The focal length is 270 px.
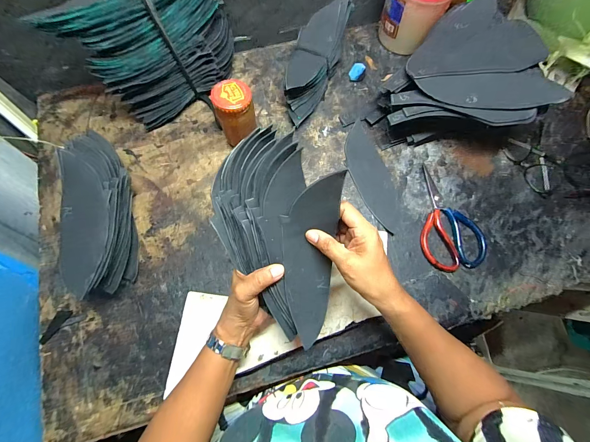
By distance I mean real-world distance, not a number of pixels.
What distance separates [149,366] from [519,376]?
119.3 centimetres

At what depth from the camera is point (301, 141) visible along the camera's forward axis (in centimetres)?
51.3

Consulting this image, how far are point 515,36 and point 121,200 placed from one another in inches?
26.88

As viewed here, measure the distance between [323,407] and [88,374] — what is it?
0.352 m

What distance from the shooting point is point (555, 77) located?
55.2cm

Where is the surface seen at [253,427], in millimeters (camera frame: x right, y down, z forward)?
(-43, 211, 276)

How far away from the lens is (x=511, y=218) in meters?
0.474

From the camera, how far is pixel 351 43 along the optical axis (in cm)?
58.7

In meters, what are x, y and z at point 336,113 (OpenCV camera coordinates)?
(0.082, -0.213, 0.532)

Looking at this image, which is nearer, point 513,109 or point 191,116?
point 513,109

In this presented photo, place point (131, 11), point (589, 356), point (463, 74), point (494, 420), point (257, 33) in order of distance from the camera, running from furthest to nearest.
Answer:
point (589, 356) > point (257, 33) > point (463, 74) > point (131, 11) > point (494, 420)

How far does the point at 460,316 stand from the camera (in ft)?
1.407

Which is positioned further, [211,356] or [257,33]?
[257,33]

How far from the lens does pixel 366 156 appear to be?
50.3cm

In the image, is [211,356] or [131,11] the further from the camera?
[131,11]

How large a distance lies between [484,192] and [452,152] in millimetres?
92

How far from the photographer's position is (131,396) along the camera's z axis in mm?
387

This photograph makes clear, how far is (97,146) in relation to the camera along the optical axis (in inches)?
17.06

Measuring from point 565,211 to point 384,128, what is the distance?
13.81 inches

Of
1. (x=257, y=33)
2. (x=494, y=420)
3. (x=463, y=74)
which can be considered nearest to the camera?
(x=494, y=420)

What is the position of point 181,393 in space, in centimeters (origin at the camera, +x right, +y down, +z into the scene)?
(-13.5, 20.4, 32.0)

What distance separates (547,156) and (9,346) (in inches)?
36.96

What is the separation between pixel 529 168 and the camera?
50.5 cm
